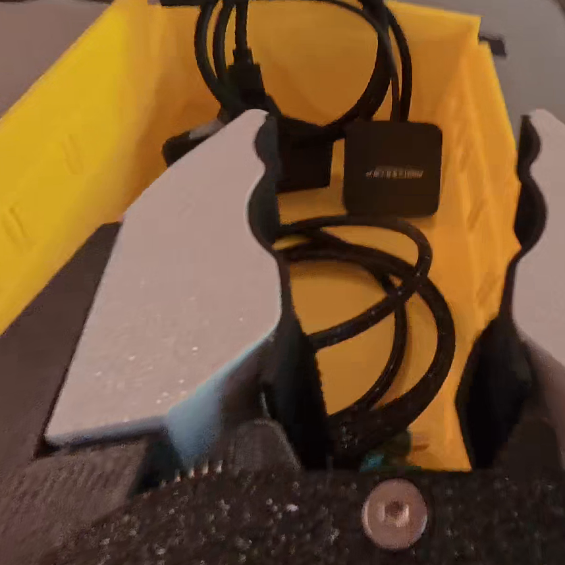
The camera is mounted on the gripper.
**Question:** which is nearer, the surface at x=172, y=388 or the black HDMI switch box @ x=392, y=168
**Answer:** the surface at x=172, y=388

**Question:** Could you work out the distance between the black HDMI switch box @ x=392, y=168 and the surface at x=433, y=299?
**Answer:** about 3.5 inches

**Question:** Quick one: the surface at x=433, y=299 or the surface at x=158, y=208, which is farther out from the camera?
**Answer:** the surface at x=433, y=299

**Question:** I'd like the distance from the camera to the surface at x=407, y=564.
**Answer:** about 2.1 inches

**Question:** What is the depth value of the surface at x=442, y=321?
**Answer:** about 10.1 inches

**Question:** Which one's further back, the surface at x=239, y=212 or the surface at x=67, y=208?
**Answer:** the surface at x=67, y=208

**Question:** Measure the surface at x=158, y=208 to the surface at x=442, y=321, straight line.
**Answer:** about 7.4 inches

